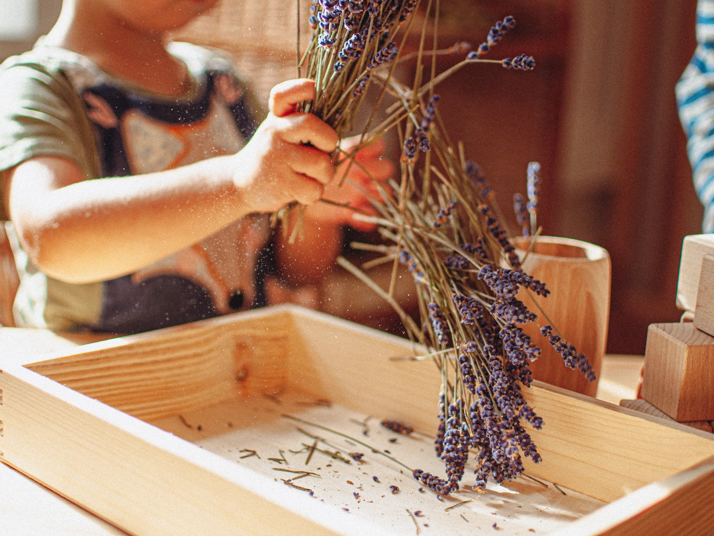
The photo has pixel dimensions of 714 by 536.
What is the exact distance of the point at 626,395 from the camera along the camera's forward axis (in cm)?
72

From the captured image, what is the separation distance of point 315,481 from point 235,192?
0.24m

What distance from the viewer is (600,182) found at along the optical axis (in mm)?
3140

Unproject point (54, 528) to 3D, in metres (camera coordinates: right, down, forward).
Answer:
(-0.21, 0.18, 0.46)

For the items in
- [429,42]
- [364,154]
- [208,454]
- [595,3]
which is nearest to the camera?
[208,454]

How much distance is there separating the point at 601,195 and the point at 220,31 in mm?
2840

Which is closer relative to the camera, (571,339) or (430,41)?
(571,339)

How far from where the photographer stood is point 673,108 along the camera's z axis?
8.20ft

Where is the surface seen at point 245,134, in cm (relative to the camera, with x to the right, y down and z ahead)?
(-9, -11, 58)

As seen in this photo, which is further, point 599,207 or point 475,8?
point 599,207

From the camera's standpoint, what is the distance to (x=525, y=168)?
6.65 feet

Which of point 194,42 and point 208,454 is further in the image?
point 194,42

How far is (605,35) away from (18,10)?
222 cm

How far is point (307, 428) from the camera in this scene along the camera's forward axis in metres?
0.63

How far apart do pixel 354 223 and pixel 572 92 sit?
2.42 metres

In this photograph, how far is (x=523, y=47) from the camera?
2.05m

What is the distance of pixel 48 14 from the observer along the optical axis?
3.83 feet

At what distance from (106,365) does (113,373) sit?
0.03ft

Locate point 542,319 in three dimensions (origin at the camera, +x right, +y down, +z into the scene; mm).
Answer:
(158, 44, 588)

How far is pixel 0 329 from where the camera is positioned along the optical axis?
2.63 ft

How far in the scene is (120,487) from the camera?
18.0 inches

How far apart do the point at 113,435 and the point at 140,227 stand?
0.20 m

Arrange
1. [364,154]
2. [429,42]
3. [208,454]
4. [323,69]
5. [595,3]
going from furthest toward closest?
[595,3], [429,42], [364,154], [323,69], [208,454]
